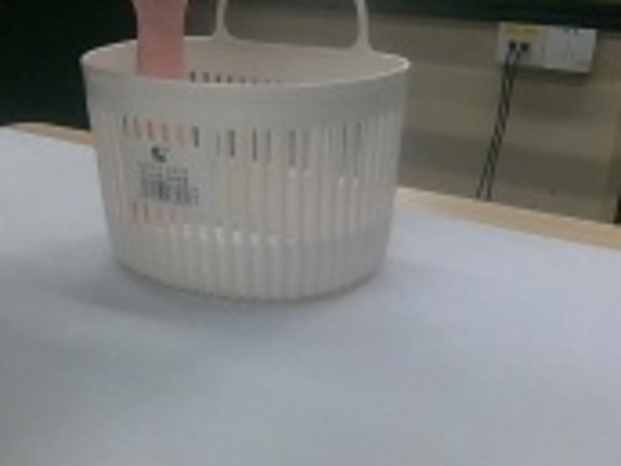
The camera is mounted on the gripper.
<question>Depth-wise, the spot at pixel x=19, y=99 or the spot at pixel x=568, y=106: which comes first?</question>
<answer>The spot at pixel x=19, y=99</answer>
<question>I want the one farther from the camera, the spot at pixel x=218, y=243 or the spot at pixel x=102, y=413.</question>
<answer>The spot at pixel x=218, y=243</answer>
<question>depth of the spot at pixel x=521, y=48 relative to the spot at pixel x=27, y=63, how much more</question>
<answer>19 cm</answer>
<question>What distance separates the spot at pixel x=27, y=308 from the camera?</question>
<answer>35 cm</answer>
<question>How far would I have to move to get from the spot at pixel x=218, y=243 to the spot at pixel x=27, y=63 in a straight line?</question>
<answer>105 cm</answer>
